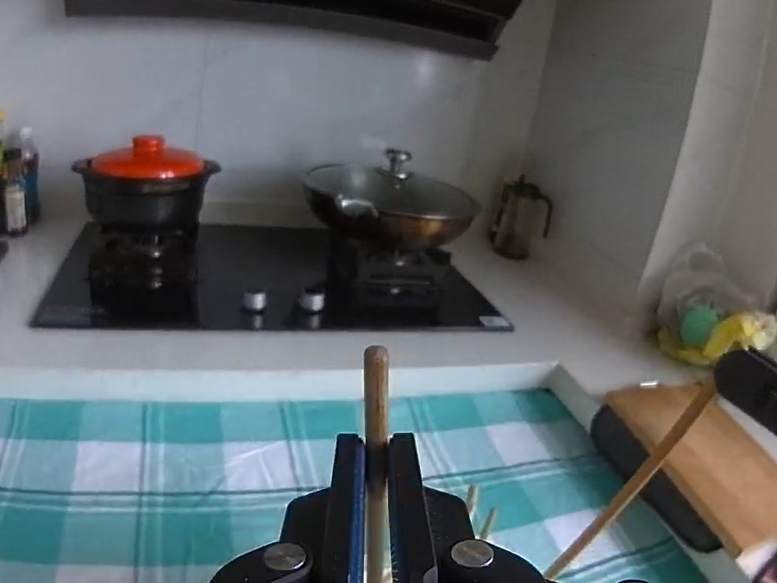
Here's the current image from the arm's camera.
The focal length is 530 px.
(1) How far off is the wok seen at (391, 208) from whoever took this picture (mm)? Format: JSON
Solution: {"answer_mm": 806}
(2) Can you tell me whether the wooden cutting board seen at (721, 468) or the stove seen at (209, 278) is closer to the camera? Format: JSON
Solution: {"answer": "wooden cutting board"}
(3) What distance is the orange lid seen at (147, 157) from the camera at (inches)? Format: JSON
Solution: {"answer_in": 29.7}
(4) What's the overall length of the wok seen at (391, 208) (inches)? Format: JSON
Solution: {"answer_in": 11.6}
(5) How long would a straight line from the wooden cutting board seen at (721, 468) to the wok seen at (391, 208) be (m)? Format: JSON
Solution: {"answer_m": 0.610}
